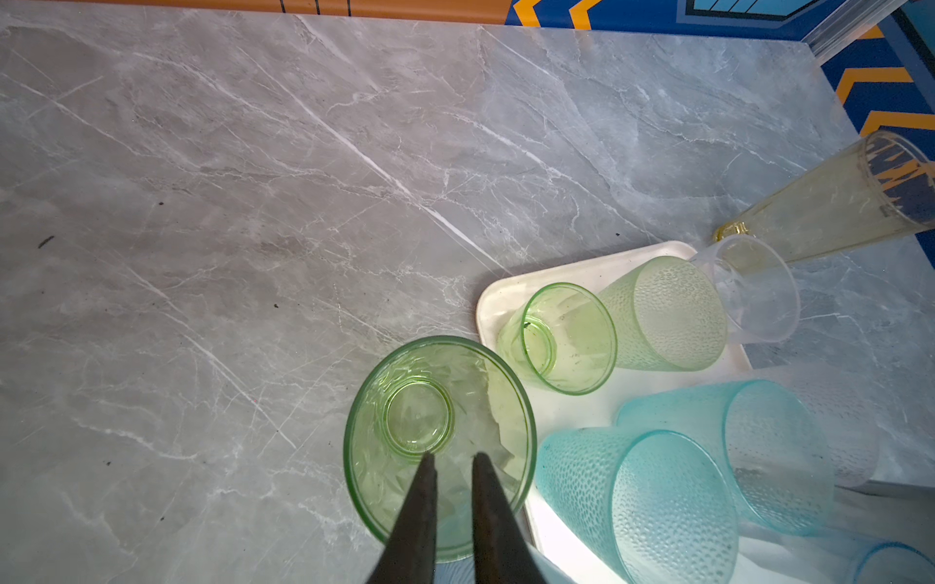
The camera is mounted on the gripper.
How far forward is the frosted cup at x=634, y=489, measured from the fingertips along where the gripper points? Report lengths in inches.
1.8

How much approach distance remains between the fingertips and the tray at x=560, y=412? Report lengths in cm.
15.2

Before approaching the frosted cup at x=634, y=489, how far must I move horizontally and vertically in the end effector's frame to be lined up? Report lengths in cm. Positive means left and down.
-9.5, 7.9

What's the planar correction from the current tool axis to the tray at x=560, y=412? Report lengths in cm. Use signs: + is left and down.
-9.6, 13.8

